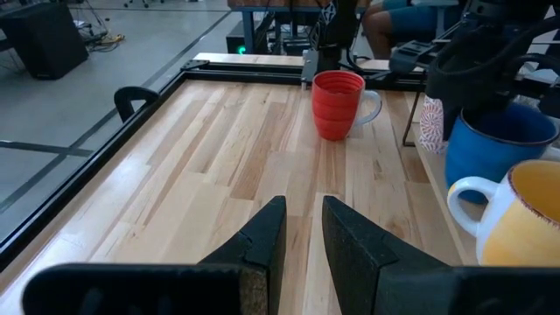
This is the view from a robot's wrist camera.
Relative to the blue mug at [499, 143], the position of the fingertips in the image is lower.
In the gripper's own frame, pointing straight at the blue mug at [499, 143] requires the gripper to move down.
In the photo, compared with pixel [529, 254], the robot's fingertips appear higher.
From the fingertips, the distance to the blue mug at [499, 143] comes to 26.5 cm.
